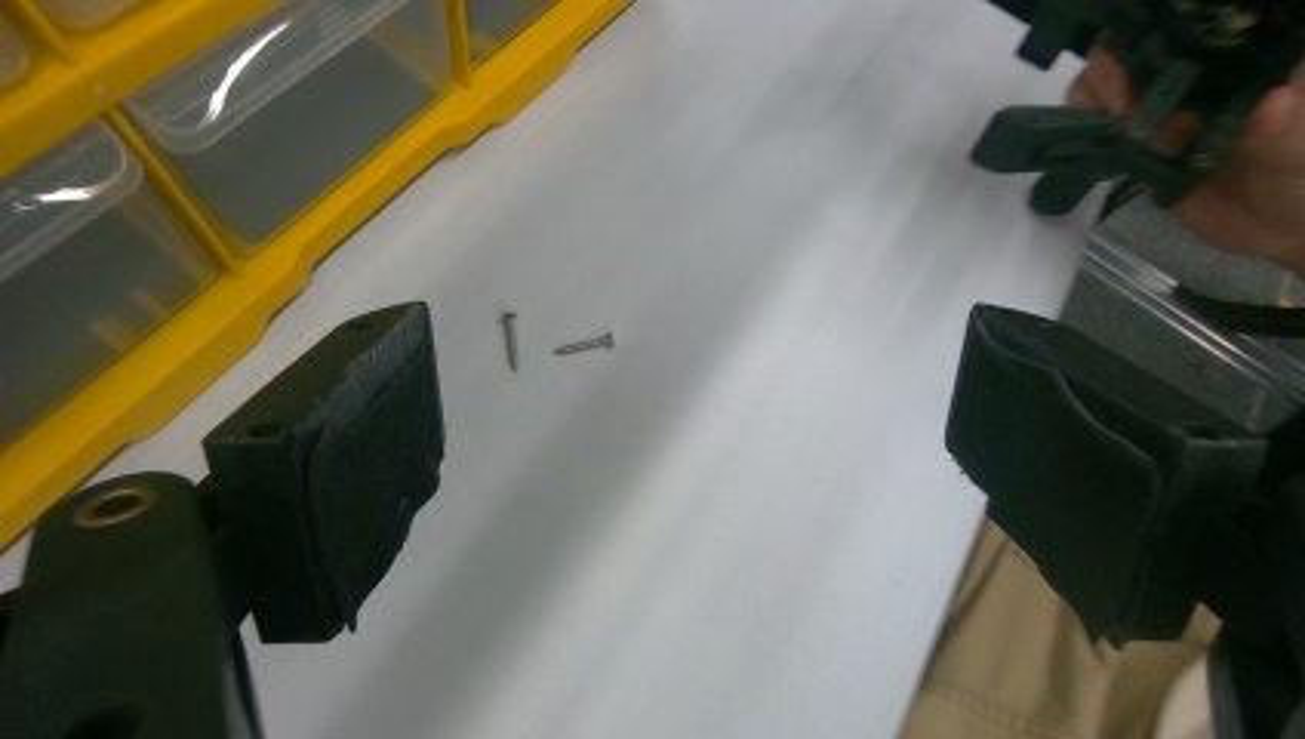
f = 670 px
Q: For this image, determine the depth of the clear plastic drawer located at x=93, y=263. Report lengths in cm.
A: Approximately 18.7 cm.
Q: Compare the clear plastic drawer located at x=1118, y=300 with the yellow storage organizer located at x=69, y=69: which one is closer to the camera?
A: The yellow storage organizer sits closer.
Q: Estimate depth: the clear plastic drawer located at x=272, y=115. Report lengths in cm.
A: The camera is 20.7 cm from the clear plastic drawer located at x=272, y=115.
